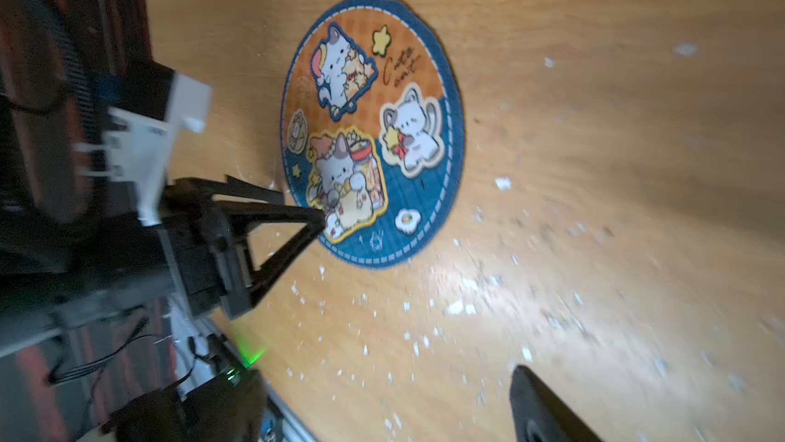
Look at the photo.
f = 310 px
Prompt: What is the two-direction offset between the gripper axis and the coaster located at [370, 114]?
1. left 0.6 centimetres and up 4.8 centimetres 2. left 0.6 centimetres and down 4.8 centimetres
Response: 1. left 0.6 centimetres and up 4.8 centimetres

